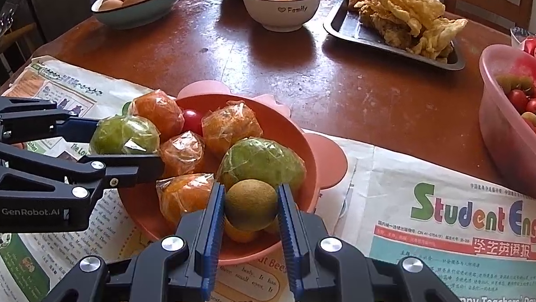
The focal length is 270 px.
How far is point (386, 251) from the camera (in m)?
0.153
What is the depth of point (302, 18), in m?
0.339
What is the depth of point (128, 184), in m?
0.138
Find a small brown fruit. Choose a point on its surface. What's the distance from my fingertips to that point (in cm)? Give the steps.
Where the fingertips would meet: pixel (252, 200), depth ~ 12.9 cm
Small brown fruit: pixel (252, 204), depth ~ 11.5 cm
Ahead = object depth - fingertip depth = 11.5 - 12.9 = -1.4 cm
Right of the fingertips ~ 0.0 cm
Down from the fingertips ~ -0.3 cm
Distance = sqrt(ahead**2 + right**2 + down**2) = sqrt((-1.4)**2 + 0.0**2 + (-0.3)**2) = 1.4 cm
